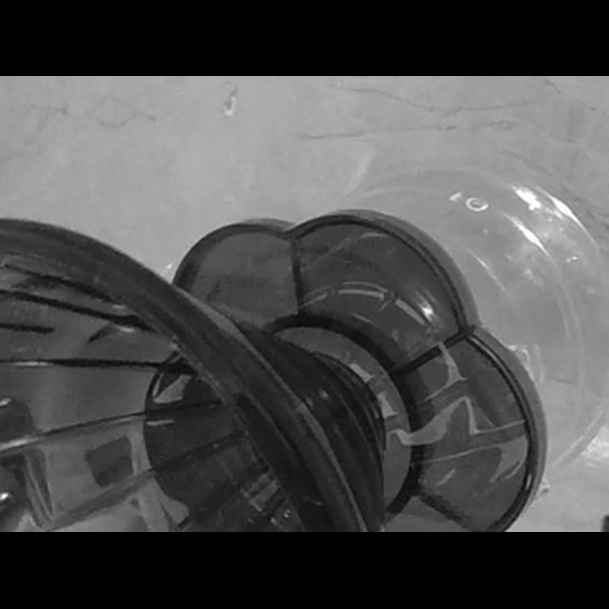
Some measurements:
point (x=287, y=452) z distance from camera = 7.8 cm
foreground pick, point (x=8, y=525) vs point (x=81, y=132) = point (x=8, y=525)
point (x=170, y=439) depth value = 15.7 cm
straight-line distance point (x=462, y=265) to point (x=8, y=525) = 15.7 cm
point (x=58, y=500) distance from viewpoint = 14.9 cm
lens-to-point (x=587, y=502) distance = 24.0 cm
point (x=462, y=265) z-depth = 24.6 cm
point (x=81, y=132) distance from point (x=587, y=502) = 24.8 cm
